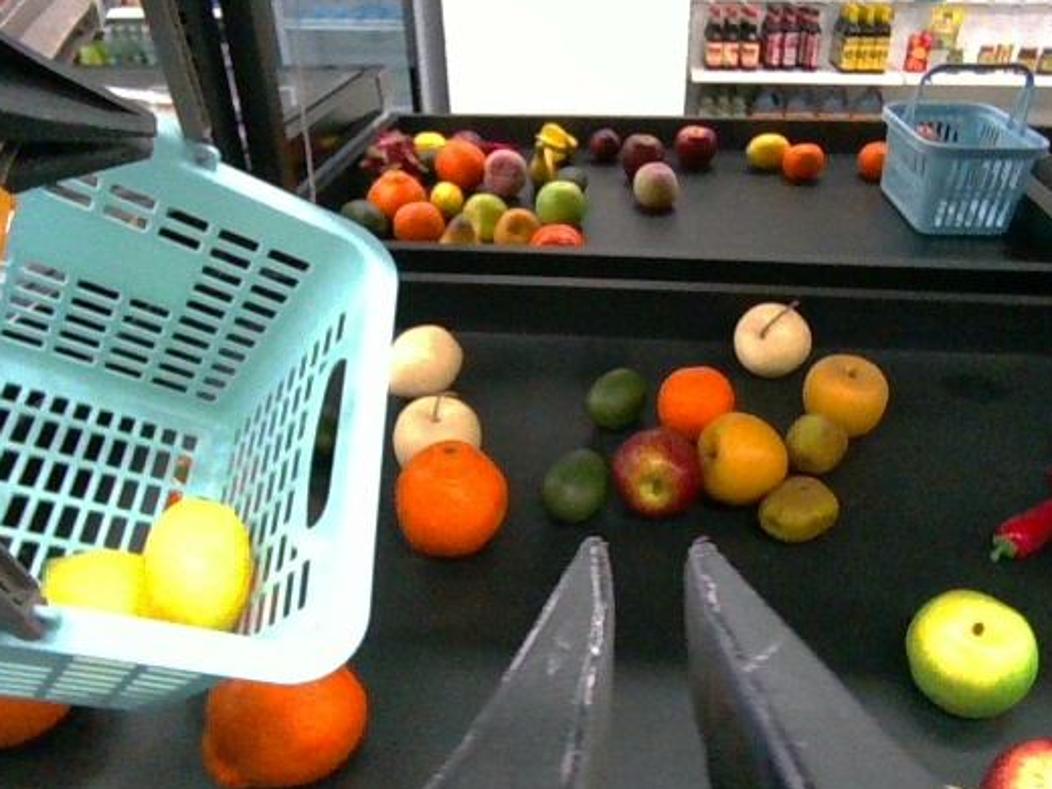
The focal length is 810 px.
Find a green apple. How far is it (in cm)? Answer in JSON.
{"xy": [970, 650], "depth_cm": 55.1}
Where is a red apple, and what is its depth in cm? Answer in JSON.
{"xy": [656, 472], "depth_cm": 72.1}
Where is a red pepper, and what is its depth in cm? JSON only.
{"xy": [1034, 520], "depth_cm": 70.6}
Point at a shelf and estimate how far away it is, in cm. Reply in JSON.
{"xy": [899, 543], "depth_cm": 71.5}
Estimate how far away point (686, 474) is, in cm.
72.7
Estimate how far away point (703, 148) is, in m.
1.66
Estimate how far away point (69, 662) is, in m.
0.32
